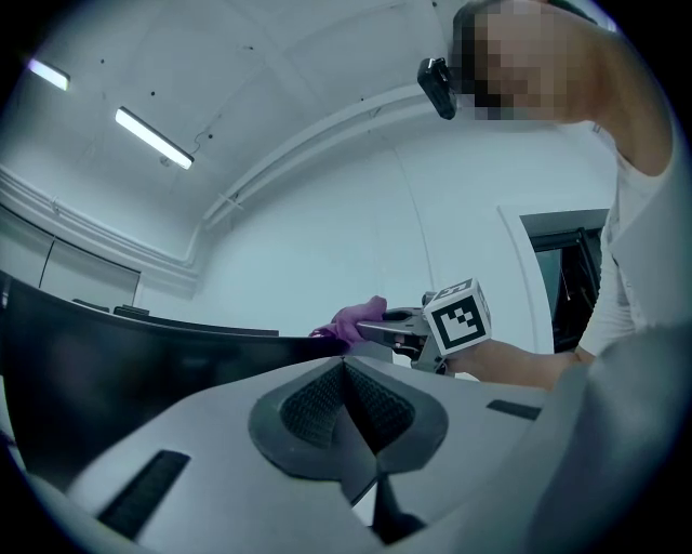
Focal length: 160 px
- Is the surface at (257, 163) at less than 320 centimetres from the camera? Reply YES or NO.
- YES
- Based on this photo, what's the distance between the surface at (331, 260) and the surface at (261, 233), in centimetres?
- It's about 124.0 centimetres.
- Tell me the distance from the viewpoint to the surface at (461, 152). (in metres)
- The camera is 0.943 metres from the surface at (461, 152).
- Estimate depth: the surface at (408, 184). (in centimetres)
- 109.1 centimetres from the camera.
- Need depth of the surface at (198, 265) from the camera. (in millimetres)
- Close to 2442 millimetres.
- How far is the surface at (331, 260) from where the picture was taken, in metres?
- Looks like 1.237 metres.
